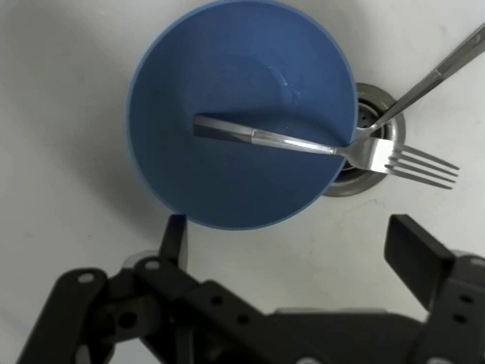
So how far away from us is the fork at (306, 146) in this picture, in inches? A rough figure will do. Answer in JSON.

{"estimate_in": 12}

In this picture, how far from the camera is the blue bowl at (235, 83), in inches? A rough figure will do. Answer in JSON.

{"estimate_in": 13}

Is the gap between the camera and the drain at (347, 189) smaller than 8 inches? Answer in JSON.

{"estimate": false}

